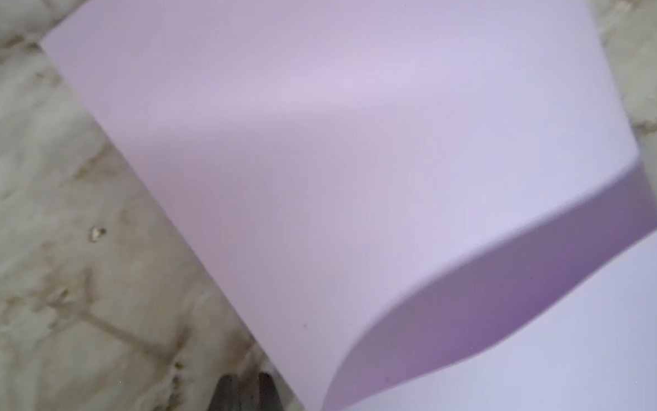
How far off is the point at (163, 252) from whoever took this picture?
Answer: 8.6 centimetres
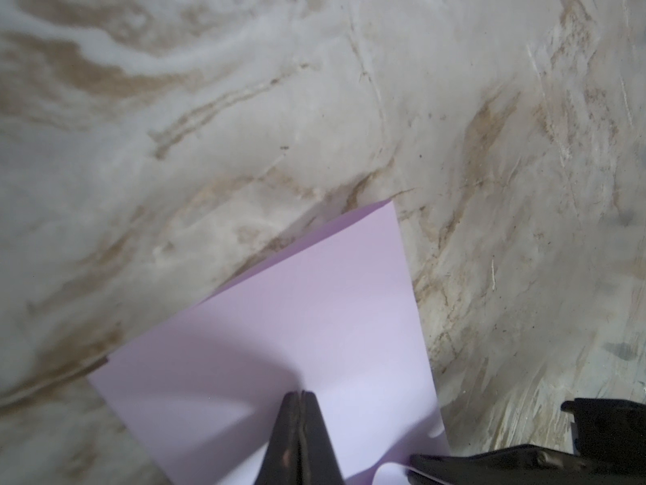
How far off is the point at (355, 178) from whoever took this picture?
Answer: 10.2 centimetres
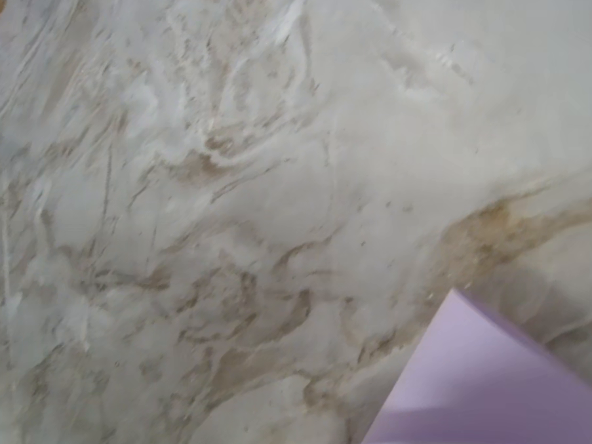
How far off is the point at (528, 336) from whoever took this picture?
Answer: 11.5 centimetres
